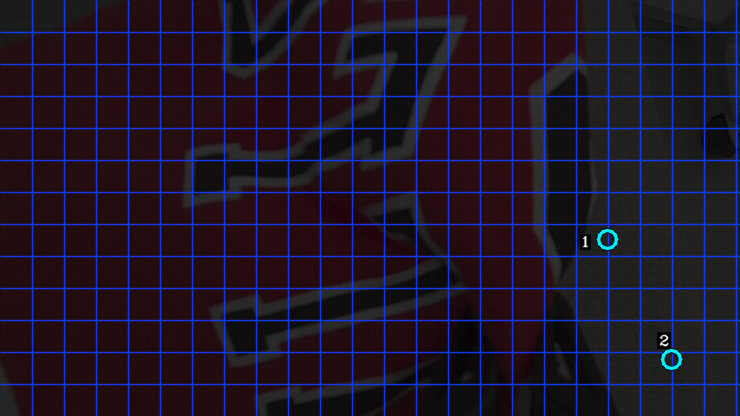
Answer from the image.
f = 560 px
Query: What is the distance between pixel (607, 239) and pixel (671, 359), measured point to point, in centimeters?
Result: 6 centimeters.
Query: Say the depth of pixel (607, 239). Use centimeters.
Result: 23 centimeters.
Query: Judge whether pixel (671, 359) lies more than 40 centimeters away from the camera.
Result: No.
